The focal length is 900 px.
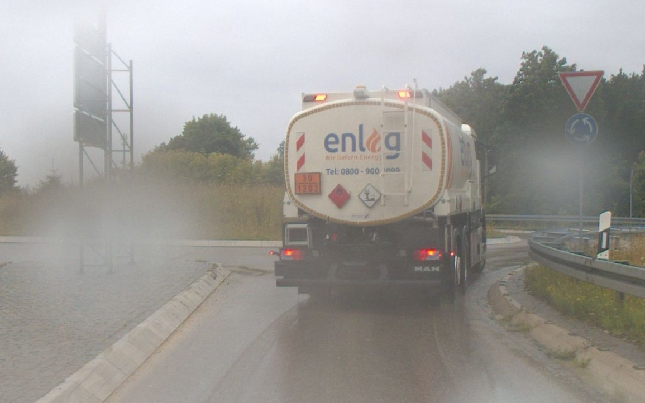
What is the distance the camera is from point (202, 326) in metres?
11.0

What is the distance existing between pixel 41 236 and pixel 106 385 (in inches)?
872

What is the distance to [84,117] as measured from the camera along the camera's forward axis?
15.9 metres

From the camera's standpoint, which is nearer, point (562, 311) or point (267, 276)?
point (562, 311)

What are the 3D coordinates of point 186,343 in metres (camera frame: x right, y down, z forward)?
(-1.45, 1.45, 9.65)

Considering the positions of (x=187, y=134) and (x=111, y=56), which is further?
(x=111, y=56)

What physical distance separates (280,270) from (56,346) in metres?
4.80

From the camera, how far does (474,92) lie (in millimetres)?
12458

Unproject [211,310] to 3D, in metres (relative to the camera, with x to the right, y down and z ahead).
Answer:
(-1.56, 1.46, 12.61)

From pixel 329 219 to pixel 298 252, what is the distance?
2.10 ft

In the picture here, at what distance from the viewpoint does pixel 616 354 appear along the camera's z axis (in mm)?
8673

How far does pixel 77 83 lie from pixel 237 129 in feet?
13.5

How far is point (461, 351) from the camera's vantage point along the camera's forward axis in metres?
12.3

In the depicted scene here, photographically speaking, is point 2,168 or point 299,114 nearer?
point 299,114

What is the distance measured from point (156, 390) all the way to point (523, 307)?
6.59m

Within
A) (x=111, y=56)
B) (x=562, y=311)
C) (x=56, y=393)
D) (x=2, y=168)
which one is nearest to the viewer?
(x=56, y=393)

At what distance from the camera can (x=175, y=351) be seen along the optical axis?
919 centimetres

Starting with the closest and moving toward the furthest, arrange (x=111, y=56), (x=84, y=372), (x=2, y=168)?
(x=84, y=372), (x=111, y=56), (x=2, y=168)

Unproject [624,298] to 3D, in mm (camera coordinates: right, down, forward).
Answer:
(3618, 1109, 10789)

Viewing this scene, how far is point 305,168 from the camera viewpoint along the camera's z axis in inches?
516

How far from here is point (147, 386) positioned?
769 cm

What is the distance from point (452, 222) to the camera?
13072 mm

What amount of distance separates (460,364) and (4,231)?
2176 cm
